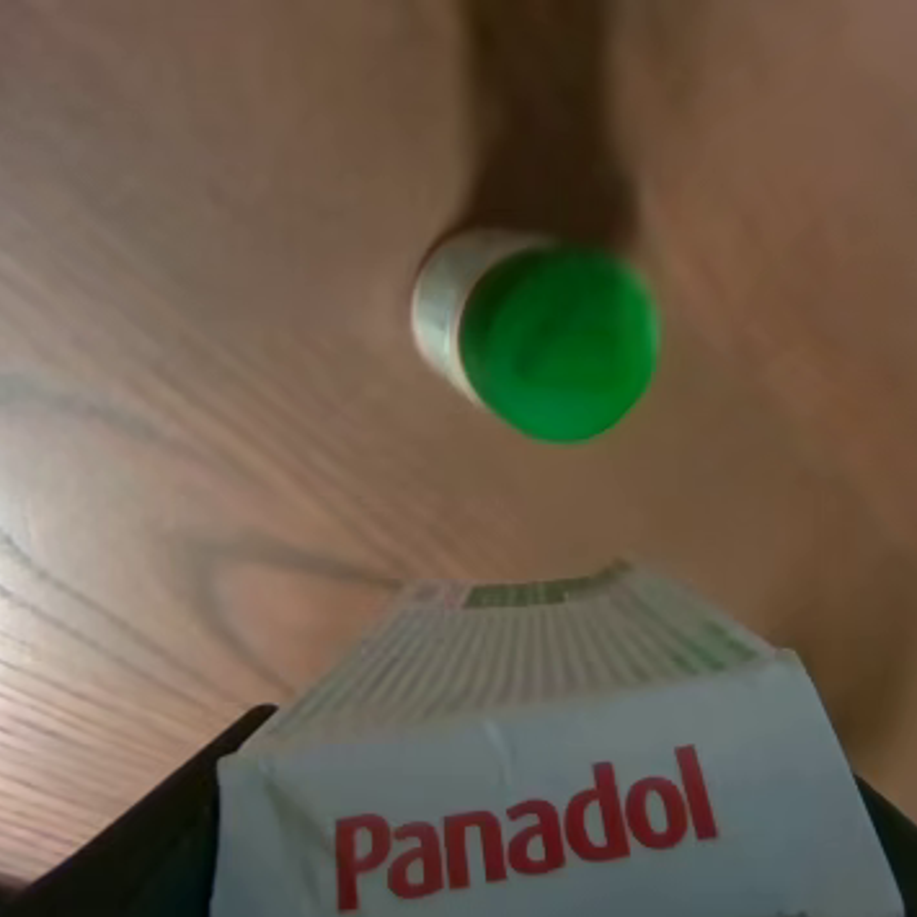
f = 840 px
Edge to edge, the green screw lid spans 7 cm.
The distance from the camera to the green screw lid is 27 cm.
